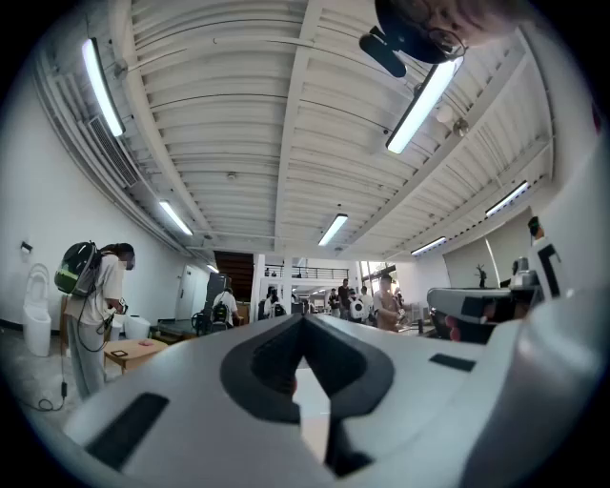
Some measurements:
What's the distance from my viewpoint to the surface at (435, 274) in metres? 3.93 m
what is distance of the surface at (188, 202) to the camera
I need it in metres. 2.05 m
Tell which is farther away: the surface at (338, 218) or the surface at (341, 151). The surface at (338, 218)
Which one is more in the foreground, the surface at (236, 212) or the surface at (190, 129)? The surface at (190, 129)
how far the surface at (435, 274) from the surface at (236, 212)
I need it in metres. 6.28 m
